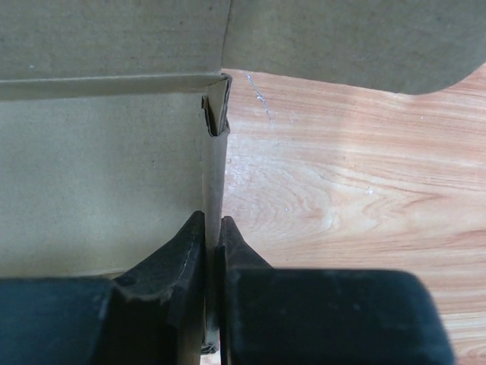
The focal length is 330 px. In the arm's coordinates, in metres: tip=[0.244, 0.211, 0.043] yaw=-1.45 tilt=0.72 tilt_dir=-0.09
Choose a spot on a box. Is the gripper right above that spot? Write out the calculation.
Box: at (69, 90)
Going straight down, the gripper lands at: (208, 209)
Gap right in the image ≈ -0.060 m
Gap up in the image ≈ 0.059 m
Image right, in the arm's axes = (cos(yaw), sin(yaw)) = (cos(-1.45), sin(-1.45)) = (0.121, -0.993)
Image up, in the arm's axes = (-sin(yaw), cos(yaw)) = (0.993, 0.121)
Move = gap right · image right + gap up · image up = -0.060 · (0.121, -0.993) + 0.059 · (0.993, 0.121) = (0.051, 0.067) m
New position = tip + move = (0.244, 0.211) + (0.051, 0.067) = (0.295, 0.278) m
Distance to move = √(0.051² + 0.067²) = 0.084 m
Lined up (within 0.02 m)? 0.084 ≥ 0.02, so no
